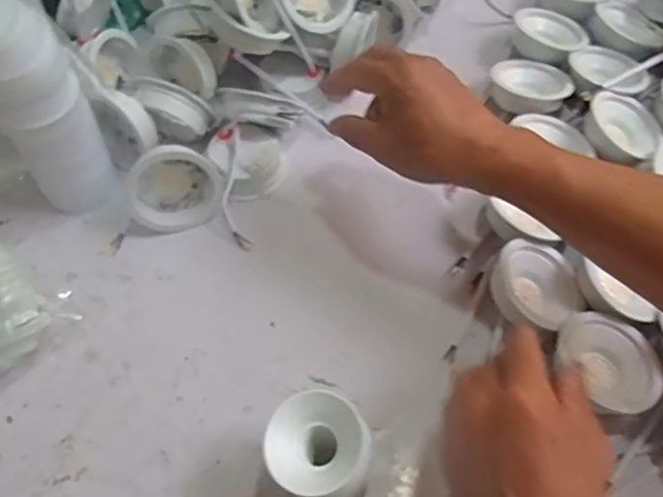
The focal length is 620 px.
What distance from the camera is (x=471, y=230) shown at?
499 mm

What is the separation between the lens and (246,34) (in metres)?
0.504

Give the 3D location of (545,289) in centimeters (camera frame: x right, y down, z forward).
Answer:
(15.8, 3.0, 45.8)

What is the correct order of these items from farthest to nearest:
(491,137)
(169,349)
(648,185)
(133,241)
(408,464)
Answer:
1. (133,241)
2. (169,349)
3. (408,464)
4. (491,137)
5. (648,185)

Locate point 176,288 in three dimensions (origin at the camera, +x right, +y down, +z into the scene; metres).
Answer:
(-0.120, 0.031, 0.485)

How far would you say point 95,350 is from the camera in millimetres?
458

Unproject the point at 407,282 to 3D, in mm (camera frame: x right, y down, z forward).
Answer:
(59, 26, 483)

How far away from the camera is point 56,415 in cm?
43.4

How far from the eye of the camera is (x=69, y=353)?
1.499ft

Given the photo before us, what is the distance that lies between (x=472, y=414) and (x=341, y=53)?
35.9cm

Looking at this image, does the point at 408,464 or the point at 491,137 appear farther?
the point at 408,464

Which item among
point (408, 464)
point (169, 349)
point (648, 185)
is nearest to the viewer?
point (648, 185)

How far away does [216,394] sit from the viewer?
1.454ft

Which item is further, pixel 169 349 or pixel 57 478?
pixel 169 349

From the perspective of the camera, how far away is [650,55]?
0.568 m

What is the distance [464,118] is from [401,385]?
7.39 inches

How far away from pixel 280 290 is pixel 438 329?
123 millimetres

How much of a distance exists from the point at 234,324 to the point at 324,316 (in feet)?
0.223

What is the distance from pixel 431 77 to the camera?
390 millimetres

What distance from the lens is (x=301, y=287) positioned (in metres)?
0.480

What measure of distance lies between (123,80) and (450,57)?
31.6 centimetres

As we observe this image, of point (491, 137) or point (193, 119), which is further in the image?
point (193, 119)

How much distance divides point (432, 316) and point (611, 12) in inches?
14.62
